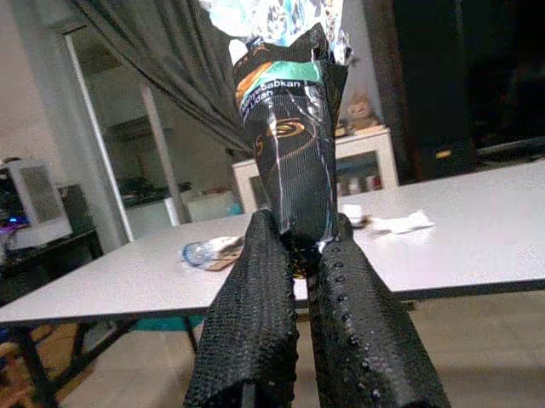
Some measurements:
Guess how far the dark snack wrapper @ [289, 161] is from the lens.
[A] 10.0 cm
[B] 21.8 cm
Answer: A
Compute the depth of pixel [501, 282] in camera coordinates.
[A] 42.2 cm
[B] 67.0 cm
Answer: A
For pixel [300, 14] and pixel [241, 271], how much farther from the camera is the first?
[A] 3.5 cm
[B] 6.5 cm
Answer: B
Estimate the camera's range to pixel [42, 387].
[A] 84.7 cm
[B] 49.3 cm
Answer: A
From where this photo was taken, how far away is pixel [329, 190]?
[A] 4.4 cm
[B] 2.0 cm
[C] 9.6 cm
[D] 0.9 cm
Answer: C
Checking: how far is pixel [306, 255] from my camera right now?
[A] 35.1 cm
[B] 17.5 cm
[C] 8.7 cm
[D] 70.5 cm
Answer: C
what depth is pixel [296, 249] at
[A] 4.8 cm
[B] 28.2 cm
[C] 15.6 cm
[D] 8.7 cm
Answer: D
